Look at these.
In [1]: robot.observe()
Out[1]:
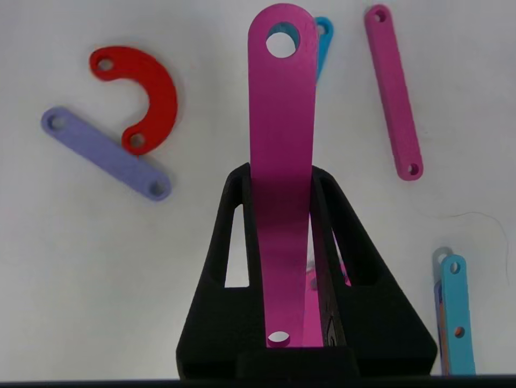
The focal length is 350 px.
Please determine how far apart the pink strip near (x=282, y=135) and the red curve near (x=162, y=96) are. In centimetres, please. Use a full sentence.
As the crow flies, the pink strip near (x=282, y=135) to the red curve near (x=162, y=96) is 14.0 cm.
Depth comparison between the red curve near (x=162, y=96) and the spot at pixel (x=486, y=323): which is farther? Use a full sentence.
Of the pair the red curve near (x=162, y=96) and the spot at pixel (x=486, y=323), the one farther out is the spot at pixel (x=486, y=323).
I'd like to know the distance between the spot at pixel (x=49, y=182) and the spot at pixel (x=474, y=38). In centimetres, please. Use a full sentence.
The direct distance between the spot at pixel (x=49, y=182) and the spot at pixel (x=474, y=38) works out to 32.7 cm.
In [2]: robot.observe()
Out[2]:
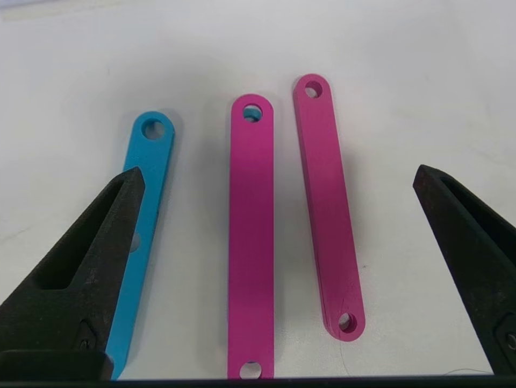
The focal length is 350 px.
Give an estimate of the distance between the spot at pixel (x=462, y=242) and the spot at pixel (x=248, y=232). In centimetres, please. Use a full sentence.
A straight line from the spot at pixel (x=462, y=242) to the spot at pixel (x=248, y=232) would be 8.6 cm long.
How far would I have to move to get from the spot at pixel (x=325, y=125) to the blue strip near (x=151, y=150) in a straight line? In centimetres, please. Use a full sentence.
The blue strip near (x=151, y=150) lies at a distance from the spot at pixel (x=325, y=125) of about 8.5 cm.
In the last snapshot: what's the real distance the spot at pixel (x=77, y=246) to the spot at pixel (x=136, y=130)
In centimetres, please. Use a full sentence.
The straight-line distance between the spot at pixel (x=77, y=246) and the spot at pixel (x=136, y=130) is 8.5 cm.
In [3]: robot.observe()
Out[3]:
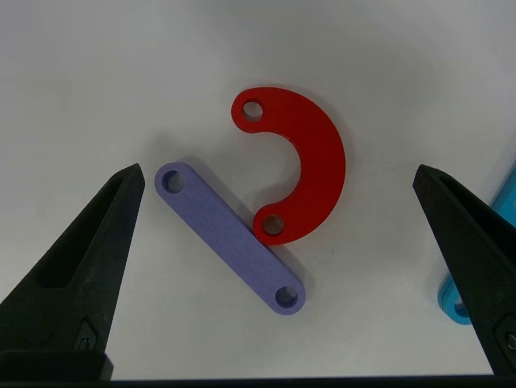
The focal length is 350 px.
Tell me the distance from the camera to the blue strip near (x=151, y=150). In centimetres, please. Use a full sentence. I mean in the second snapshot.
The blue strip near (x=151, y=150) is at a depth of 15.8 cm.
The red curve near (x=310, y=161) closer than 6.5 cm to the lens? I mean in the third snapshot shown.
No
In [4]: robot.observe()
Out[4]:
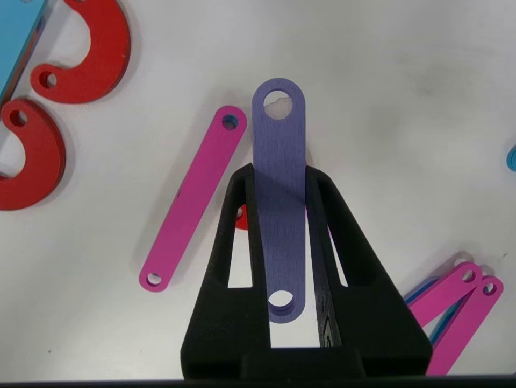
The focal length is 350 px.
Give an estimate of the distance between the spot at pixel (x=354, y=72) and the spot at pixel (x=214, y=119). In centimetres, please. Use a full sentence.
Going straight from the spot at pixel (x=354, y=72) to the spot at pixel (x=214, y=119) covers 8.9 cm.
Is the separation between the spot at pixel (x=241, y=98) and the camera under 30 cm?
Yes
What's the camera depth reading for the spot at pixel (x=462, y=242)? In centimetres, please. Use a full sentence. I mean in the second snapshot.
The estimated depth of the spot at pixel (x=462, y=242) from the camera is 9.4 cm.
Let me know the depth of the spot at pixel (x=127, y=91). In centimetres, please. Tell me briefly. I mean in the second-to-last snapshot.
The depth of the spot at pixel (x=127, y=91) is 15.9 cm.
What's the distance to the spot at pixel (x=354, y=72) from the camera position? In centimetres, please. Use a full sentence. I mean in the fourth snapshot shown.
The camera sees the spot at pixel (x=354, y=72) at a depth of 20.9 cm.
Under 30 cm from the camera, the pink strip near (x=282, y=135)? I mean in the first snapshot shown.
Yes
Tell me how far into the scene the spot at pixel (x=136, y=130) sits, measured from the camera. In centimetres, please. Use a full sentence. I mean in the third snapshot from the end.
The picture puts the spot at pixel (x=136, y=130) at a depth of 15.8 cm.
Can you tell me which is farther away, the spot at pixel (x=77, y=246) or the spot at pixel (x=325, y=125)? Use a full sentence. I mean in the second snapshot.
Measured from the camera, the farther of the spot at pixel (x=77, y=246) and the spot at pixel (x=325, y=125) is the spot at pixel (x=325, y=125).
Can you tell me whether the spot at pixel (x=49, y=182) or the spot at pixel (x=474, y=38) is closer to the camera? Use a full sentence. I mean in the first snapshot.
Of the spot at pixel (x=49, y=182) and the spot at pixel (x=474, y=38), the lower depth value goes to the spot at pixel (x=49, y=182).
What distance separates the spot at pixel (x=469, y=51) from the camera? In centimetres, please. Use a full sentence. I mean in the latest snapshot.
Measured from the camera, the spot at pixel (x=469, y=51) is 21.0 cm away.
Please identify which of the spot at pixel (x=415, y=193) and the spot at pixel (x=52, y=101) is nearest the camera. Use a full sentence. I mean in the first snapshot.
Between the spot at pixel (x=415, y=193) and the spot at pixel (x=52, y=101), the one more in the foreground is the spot at pixel (x=52, y=101).
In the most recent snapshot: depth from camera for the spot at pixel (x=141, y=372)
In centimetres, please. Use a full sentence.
The range from the camera to the spot at pixel (x=141, y=372) is 25.5 cm.
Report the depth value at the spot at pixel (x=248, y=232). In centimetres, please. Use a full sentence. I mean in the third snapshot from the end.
In camera coordinates, the spot at pixel (x=248, y=232) has a depth of 15.6 cm.
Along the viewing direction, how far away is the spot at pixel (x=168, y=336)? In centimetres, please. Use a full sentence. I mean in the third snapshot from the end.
The distance between the camera and the spot at pixel (x=168, y=336) comes out to 15.3 cm.
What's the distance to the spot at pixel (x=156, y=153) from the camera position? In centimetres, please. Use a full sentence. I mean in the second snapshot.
As far as I can tell, the spot at pixel (x=156, y=153) is 15.8 cm from the camera.
